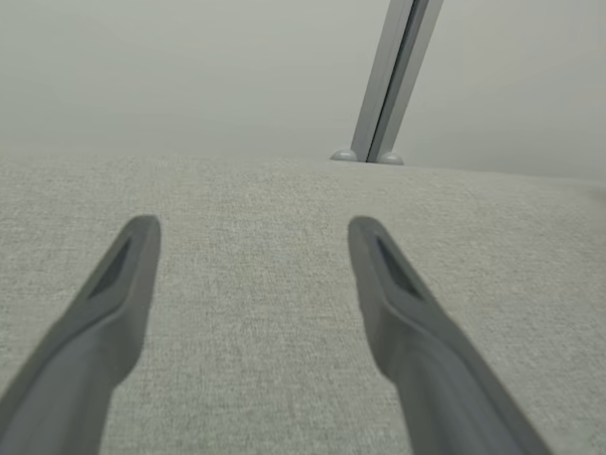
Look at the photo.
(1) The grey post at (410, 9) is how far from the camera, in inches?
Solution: I'd estimate 24.0 in.
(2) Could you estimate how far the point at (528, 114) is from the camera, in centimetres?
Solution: The camera is 72.4 cm from the point at (528, 114).
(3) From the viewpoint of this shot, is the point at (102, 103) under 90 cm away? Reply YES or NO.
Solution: YES
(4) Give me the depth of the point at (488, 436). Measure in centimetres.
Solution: Close to 6.3 cm.
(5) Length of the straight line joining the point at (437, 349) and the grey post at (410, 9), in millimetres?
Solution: That's roughly 620 mm.
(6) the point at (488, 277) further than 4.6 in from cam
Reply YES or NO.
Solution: YES
